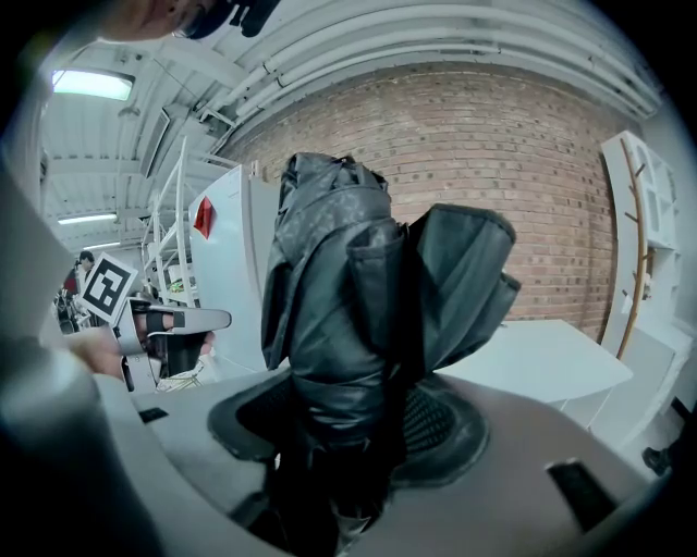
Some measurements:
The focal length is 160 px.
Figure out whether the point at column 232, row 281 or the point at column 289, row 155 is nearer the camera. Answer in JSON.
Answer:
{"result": "point at column 232, row 281"}
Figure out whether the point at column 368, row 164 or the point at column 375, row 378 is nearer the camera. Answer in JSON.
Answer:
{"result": "point at column 375, row 378"}
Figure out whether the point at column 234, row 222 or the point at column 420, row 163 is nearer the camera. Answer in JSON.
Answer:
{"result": "point at column 234, row 222"}
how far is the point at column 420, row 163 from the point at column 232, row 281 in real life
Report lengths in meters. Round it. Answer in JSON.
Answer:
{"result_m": 1.08}
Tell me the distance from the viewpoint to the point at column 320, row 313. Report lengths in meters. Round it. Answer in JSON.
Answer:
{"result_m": 0.07}
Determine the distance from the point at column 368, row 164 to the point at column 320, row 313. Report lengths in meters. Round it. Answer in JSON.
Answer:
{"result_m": 1.07}
